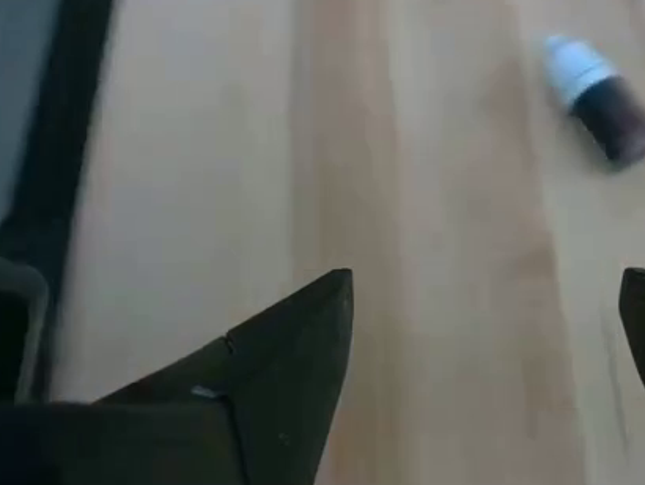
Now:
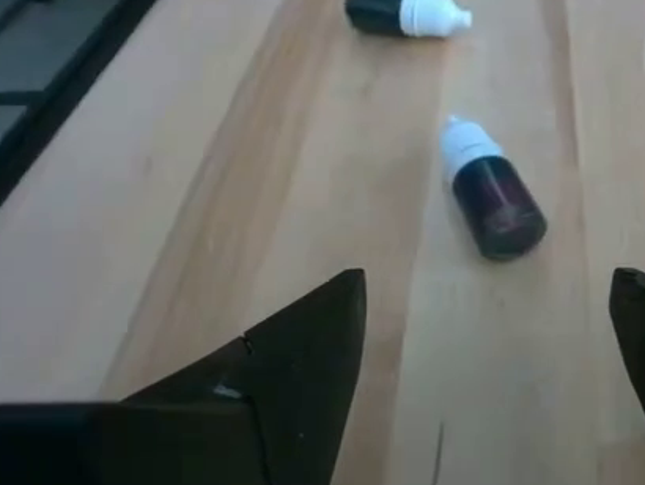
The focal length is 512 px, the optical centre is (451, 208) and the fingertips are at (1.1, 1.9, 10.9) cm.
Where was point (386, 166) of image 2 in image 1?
[482, 88]
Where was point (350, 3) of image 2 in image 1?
out of view
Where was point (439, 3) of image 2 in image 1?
out of view
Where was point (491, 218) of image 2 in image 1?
[620, 139]
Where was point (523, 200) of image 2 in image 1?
out of view
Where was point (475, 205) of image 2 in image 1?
[603, 129]
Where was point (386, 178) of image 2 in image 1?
[486, 101]
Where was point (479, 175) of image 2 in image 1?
[602, 101]
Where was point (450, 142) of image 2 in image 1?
[562, 67]
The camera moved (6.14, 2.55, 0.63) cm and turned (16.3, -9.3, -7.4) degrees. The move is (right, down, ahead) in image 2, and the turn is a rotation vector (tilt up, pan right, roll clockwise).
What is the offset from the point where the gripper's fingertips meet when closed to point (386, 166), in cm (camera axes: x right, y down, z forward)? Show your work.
In image 1: (482, 88)
Lens distortion: small
With the camera's turn undone = (482, 88) rotated by (-16.3, 9.3, 7.4) degrees = (571, 245)
Disparity in x = 571 - 386 = 185 px
Pixels from centre = 571 - 451 = 120 px
Depth = (focal length · move right - pixels from centre · move ahead) / disparity = (512 · 6.14 - 120 · 0.63) / 185 = (3143.68 - 75.6) / 185 = 3068.08 / 185 = 16.6 cm
Right of the camera = (x - centre x) · depth / focal length = (386 - 451) · 16.6 / 512 = -2.1 cm
Down from the camera = (y - centre y) · depth / focal length = (166 - 208) · 16.6 / 512 = -1.4 cm
From the fingertips = (right, down, depth) - fingertips = (-2.1, -1.4, 16.6) - (1.1, 1.9, 10.9) = (-3.2, -3.3, 5.7) cm
Between the fingers? no
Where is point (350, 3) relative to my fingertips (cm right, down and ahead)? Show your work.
In image 1: out of view, so can't triangulate
Estimated depth ≈ 19.6 cm
Right of the camera = (x - centre x) · depth / focal length = (350 - 451) · 19.6 / 512 = -3.9 cm
Down from the camera = (y - centre y) · depth / focal length = (3 - 208) · 19.6 / 512 = -7.8 cm
From the fingertips = (right, down, depth) - fingertips = (-3.9, -7.8, 19.6) - (1.1, 1.9, 10.9) = (-5.0, -9.7, 8.7) cm
Between the fingers? no
